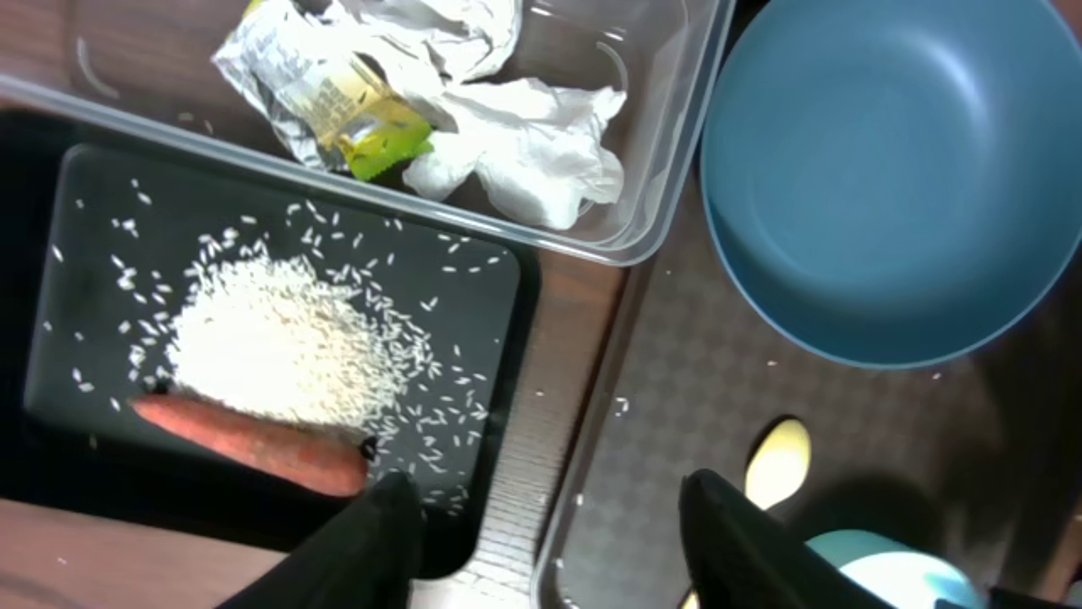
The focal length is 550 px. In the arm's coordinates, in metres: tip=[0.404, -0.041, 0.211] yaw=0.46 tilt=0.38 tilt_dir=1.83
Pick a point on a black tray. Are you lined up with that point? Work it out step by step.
Black tray: pixel (132, 474)
Going straight down, the gripper lands at: (512, 333)
Error right in the image ~ -0.213 m
Error up in the image ~ -0.081 m
Image right, in the arm's axes = (cos(yaw), sin(yaw)) = (cos(0.46), sin(0.46)) = (0.896, 0.444)
Image up, in the arm's axes = (-sin(yaw), cos(yaw)) = (-0.444, 0.896)
Move = error right * image right + error up * image up = -0.213 * (0.896, 0.444) + (-0.081) * (-0.444, 0.896) = (-0.155, -0.167) m
Target = tip + move = (0.404, -0.041) + (-0.155, -0.167) = (0.249, -0.208) m
Length of the move = sqrt((-0.155)**2 + (-0.167)**2) = 0.228 m
Lined up (within 0.02 m)? 0.228 >= 0.02, so no
